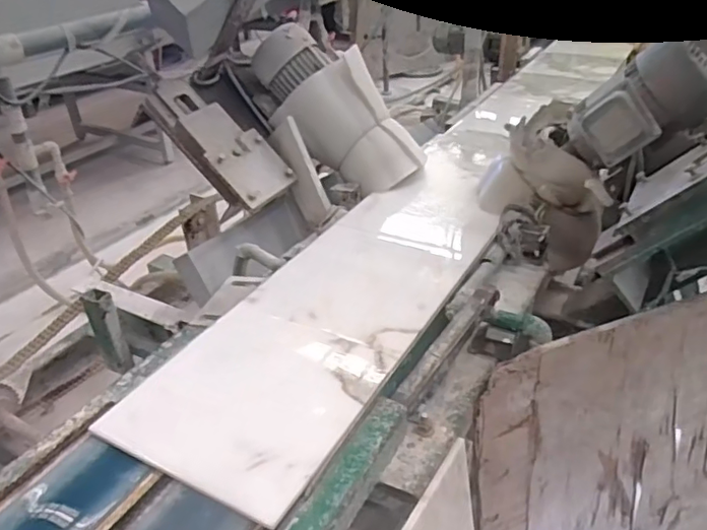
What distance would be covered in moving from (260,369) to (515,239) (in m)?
0.570

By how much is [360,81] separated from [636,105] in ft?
1.996

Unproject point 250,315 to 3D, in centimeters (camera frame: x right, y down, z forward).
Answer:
(-16.9, 8.2, 96.9)

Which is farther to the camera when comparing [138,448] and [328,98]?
[328,98]

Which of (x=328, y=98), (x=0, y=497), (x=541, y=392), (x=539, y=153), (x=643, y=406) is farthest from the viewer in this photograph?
(x=328, y=98)

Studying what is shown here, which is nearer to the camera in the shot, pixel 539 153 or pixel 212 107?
pixel 539 153

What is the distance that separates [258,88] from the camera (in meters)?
1.442

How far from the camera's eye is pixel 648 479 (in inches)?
42.44

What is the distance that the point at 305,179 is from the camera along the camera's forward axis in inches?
53.48

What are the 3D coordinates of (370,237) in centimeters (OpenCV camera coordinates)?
(3.3, -5.5, 115.9)

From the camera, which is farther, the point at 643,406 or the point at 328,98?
the point at 328,98

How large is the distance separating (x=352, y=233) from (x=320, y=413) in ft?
1.627

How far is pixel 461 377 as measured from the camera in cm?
91.2

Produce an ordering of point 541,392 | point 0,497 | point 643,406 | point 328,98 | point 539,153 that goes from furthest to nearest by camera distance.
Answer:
point 328,98
point 539,153
point 643,406
point 541,392
point 0,497

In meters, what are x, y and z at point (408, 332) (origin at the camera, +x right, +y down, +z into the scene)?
(0.085, 0.104, 0.909)

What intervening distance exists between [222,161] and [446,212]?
49.3 cm

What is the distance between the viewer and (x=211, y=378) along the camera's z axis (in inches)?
32.38

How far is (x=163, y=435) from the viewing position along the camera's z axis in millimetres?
757

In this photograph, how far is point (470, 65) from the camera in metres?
1.934

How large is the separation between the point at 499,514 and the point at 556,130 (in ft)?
2.412

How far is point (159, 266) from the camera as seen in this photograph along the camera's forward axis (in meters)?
2.259

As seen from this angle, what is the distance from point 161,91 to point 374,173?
1.678 feet

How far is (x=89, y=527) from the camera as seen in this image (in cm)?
67.2
